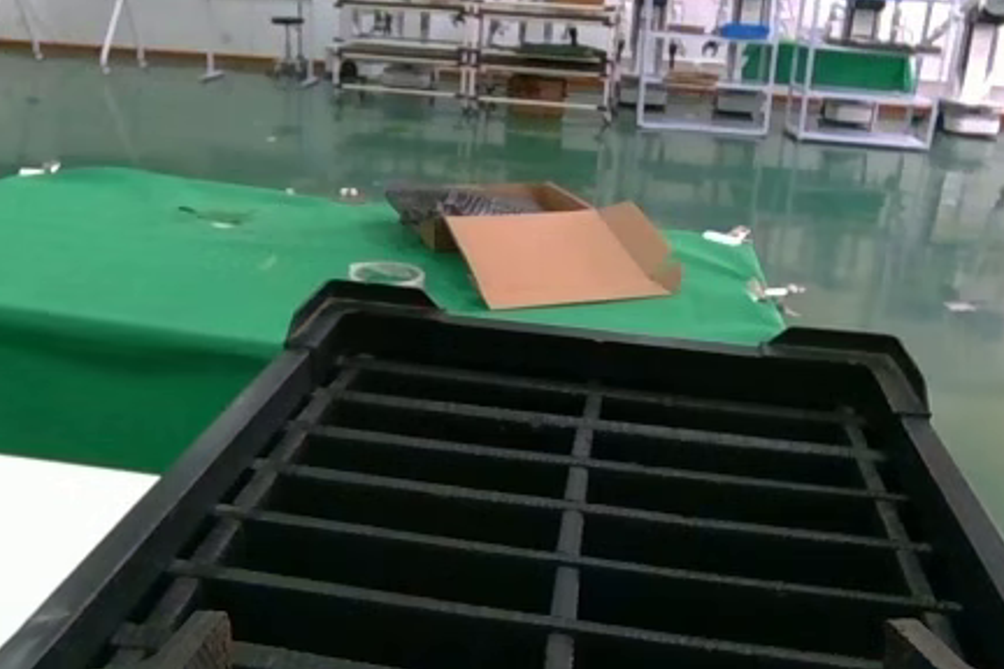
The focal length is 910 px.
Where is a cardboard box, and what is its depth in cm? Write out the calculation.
Position in the image: (584, 254)
Opposite edges: (469, 264), (668, 247)
Size in pixels = sqrt((668 - 469)**2 + (264 - 247)**2) = 200 px
Real size ~ 26.5 cm
Distance from the camera = focal length * real size / size in pixels = 910 * 26.5 / 200 = 120.6 cm
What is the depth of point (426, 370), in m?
0.532
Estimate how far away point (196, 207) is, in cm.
138.2
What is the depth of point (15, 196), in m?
1.365
